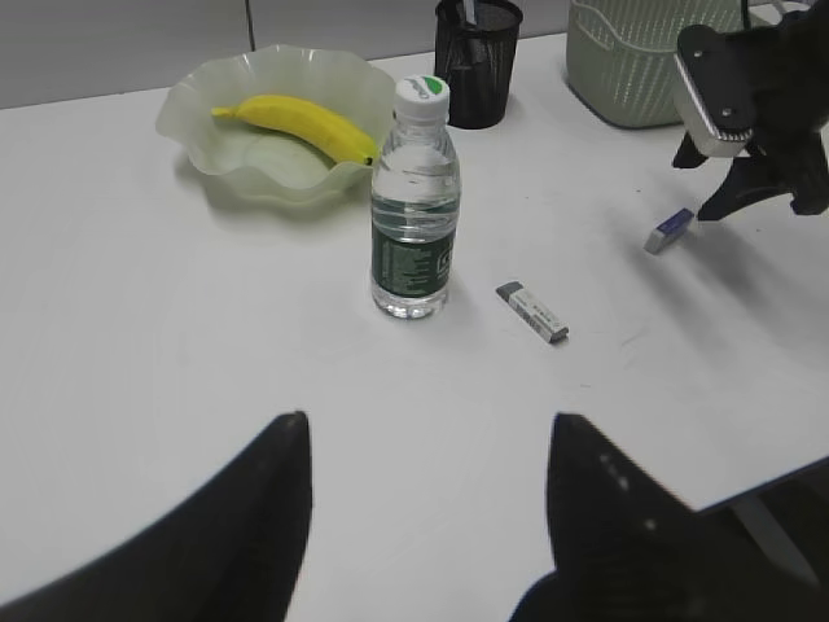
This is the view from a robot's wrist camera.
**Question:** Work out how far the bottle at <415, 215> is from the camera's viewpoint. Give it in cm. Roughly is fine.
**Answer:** 40 centimeters.

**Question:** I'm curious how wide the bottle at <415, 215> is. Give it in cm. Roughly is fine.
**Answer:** 6 centimeters.

